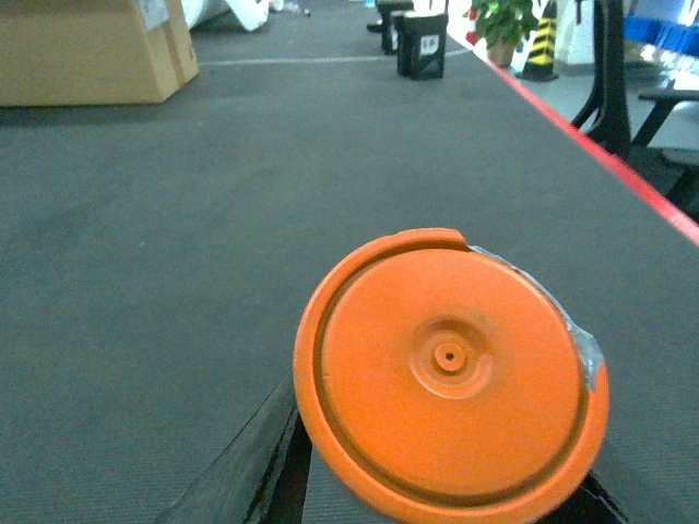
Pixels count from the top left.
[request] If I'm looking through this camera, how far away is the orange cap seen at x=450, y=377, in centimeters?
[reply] About 6.6 centimeters
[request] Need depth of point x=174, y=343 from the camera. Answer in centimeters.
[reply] About 37.9 centimeters
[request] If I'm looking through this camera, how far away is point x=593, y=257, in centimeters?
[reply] About 46.9 centimeters
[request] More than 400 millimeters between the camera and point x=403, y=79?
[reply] Yes
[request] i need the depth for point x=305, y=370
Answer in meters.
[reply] About 0.067 meters
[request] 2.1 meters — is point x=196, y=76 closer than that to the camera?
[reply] Yes
